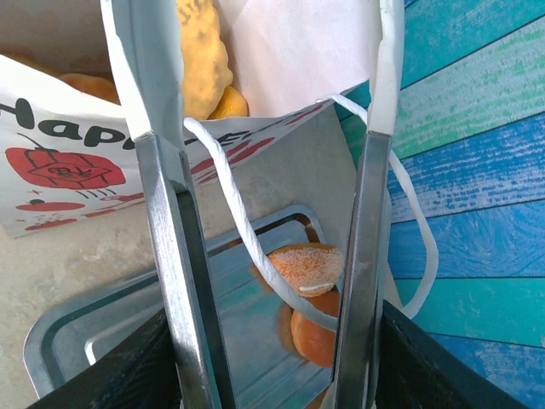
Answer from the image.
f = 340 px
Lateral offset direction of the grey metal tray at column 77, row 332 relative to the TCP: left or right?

Left.

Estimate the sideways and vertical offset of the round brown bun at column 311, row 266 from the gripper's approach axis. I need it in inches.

Right by 1.6 in, then down by 6.9 in.

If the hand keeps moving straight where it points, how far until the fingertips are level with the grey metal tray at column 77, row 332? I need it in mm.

141 mm.

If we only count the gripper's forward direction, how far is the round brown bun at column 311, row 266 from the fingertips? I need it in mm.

245 mm.

